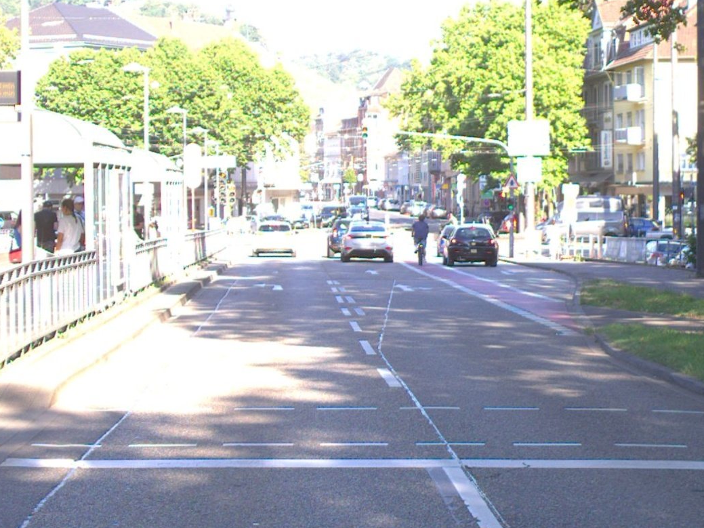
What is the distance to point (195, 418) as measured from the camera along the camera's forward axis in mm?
19271

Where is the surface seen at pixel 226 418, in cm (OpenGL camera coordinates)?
(-104, -127, -1926)

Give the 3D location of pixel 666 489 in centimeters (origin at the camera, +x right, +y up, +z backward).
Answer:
(193, -138, -1427)

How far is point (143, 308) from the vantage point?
3673 centimetres

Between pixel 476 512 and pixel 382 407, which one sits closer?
pixel 476 512

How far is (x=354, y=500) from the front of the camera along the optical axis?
44.7 feet

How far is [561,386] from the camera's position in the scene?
2281cm

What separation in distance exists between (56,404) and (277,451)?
4160 mm

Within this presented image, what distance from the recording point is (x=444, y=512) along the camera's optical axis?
42.9 ft

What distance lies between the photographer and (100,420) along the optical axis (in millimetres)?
19074

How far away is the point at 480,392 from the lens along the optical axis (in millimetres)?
21937

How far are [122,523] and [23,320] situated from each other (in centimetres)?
1026

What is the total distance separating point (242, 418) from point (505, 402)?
273 cm

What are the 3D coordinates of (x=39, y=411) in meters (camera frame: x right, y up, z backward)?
(-2.65, -1.25, -19.71)

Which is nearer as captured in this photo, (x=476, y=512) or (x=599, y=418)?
(x=476, y=512)

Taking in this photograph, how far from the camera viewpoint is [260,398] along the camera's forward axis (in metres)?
21.3

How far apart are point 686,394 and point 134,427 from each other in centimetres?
609

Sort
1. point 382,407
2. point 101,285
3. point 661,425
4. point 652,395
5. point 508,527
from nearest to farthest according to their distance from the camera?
1. point 508,527
2. point 661,425
3. point 382,407
4. point 652,395
5. point 101,285

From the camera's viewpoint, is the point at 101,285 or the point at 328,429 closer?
the point at 328,429

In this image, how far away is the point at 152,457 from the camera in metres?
16.1

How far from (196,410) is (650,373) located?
7.14m

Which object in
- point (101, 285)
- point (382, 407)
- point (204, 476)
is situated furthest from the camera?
point (101, 285)

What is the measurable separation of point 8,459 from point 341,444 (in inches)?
100
